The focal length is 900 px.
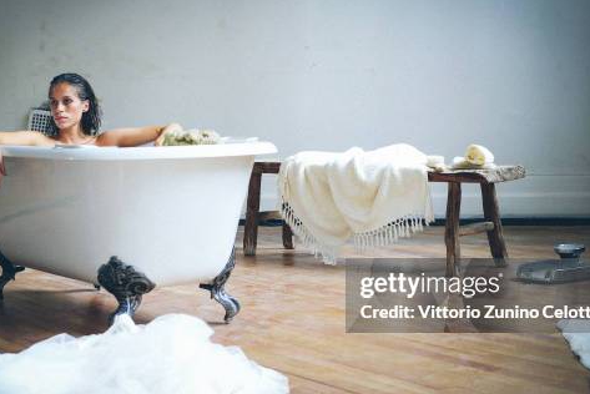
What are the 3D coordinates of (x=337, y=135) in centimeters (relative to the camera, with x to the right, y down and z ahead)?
(24, -35, 520)

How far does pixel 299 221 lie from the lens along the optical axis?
3877 millimetres

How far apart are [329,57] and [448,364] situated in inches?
121

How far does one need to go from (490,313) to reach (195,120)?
2646 millimetres

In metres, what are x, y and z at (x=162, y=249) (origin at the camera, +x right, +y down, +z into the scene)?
(-0.39, 0.16, 2.66)

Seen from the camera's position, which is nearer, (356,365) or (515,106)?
(356,365)

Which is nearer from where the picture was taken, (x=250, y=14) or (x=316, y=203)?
(x=316, y=203)

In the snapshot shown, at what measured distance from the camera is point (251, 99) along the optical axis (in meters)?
5.18

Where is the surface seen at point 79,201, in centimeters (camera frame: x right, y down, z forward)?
(-63, 1, 262)

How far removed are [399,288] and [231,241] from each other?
87cm

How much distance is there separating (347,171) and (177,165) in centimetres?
122

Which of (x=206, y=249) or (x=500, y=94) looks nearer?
(x=206, y=249)

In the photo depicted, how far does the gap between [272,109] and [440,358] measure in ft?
9.73

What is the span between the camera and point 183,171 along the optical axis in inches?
103

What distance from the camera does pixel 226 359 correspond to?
2138 millimetres

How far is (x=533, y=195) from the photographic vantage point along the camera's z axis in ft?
17.1

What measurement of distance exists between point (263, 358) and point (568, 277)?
147 cm

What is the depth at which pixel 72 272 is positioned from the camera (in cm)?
274

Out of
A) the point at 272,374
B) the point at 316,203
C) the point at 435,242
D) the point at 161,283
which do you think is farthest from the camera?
the point at 435,242

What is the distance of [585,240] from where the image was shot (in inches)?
181

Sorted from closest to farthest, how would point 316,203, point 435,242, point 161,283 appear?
point 161,283
point 316,203
point 435,242

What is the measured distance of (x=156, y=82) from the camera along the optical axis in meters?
5.19

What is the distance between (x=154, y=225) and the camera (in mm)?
2634
